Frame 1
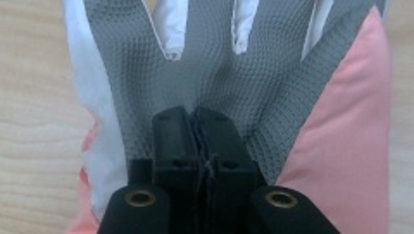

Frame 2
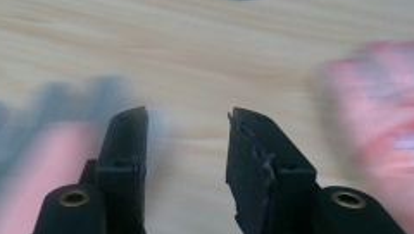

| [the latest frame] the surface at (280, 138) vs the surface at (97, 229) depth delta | 1.1 in |
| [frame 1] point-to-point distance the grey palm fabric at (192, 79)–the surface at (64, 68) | 4.3 in |
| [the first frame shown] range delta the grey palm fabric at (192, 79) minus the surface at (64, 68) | -3.0 in |
